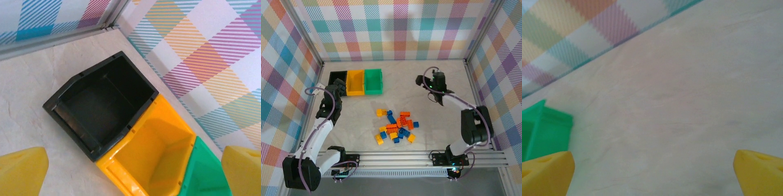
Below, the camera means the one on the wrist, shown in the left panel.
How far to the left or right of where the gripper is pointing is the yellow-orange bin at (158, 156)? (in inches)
2in to the right.
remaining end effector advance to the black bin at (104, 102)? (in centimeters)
26cm.
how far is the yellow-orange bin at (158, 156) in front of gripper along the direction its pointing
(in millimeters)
213mm.
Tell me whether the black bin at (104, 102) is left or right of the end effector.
Left.
